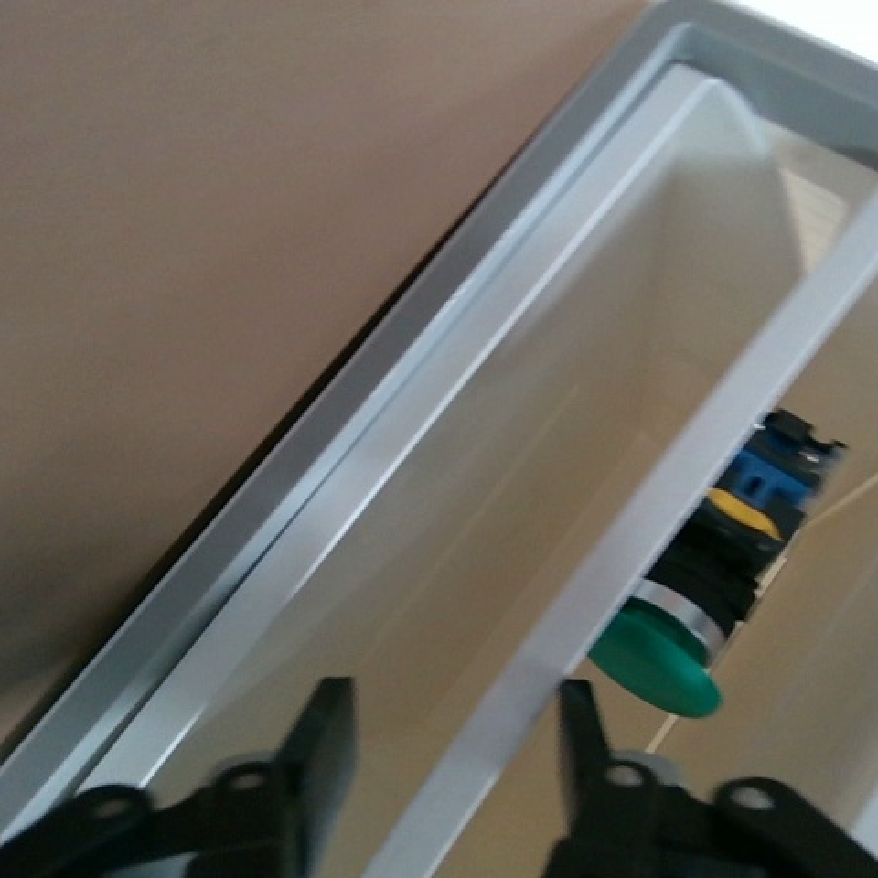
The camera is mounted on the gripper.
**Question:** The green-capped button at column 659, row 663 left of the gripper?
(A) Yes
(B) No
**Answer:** B

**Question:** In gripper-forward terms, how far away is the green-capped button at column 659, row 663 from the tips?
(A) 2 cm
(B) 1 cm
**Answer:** A

